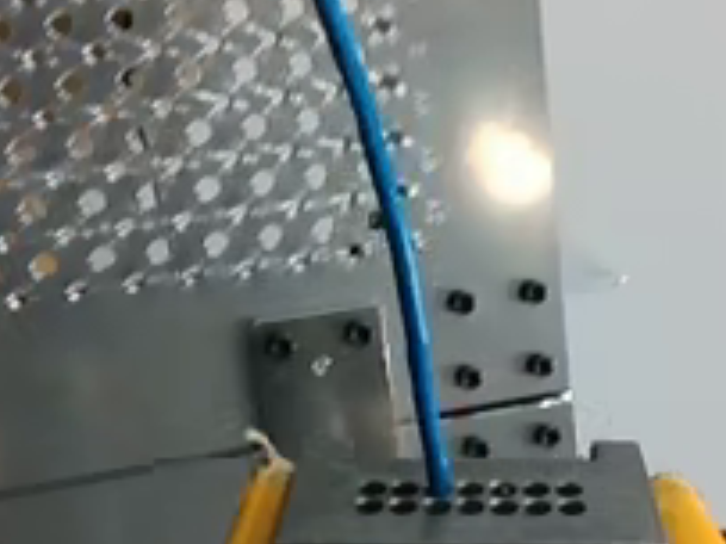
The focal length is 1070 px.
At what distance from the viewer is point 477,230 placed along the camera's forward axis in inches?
16.21

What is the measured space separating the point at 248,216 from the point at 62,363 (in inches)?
3.30

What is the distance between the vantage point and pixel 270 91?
1.290 feet

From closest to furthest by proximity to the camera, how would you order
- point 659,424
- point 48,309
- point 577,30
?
1. point 48,309
2. point 577,30
3. point 659,424

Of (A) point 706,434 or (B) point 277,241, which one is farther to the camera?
(A) point 706,434

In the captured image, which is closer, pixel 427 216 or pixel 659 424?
pixel 427 216

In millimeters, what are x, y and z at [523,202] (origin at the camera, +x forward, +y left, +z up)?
(414, -62, 27)

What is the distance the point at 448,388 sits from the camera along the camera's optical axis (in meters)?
0.417

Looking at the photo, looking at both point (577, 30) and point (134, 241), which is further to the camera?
point (577, 30)

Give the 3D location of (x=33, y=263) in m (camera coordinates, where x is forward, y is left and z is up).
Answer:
(0.387, 0.113, 0.003)

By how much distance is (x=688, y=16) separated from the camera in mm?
434

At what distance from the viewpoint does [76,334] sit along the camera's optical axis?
0.392m

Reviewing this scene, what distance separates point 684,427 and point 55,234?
27.4 cm

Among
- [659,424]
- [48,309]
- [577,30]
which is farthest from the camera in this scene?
[659,424]

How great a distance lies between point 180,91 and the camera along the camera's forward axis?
1.272 ft

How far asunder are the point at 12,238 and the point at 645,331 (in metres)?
0.254

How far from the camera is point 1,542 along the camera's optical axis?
1.300 ft

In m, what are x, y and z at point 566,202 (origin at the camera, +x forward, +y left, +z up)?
(0.439, -0.084, 0.029)

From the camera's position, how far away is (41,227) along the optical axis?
1.266ft

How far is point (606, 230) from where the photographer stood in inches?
17.49

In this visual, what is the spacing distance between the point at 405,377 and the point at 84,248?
0.410 feet

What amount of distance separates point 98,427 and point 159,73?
128 millimetres

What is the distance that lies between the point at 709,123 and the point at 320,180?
0.551 ft
